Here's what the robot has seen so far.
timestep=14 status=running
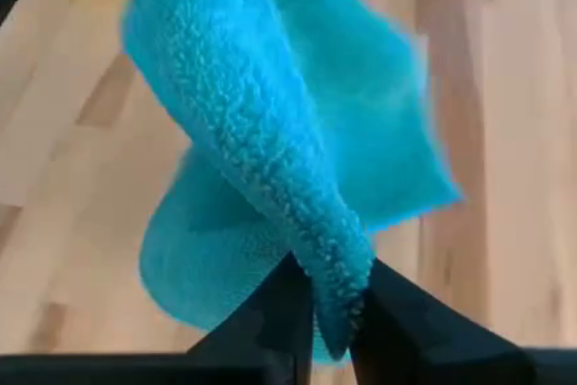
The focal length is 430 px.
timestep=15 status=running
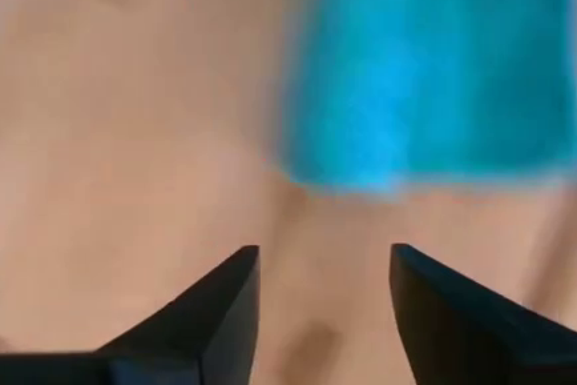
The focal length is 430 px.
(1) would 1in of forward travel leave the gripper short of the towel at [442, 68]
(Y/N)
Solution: Y
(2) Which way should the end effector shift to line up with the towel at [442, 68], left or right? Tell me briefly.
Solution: My answer: right.
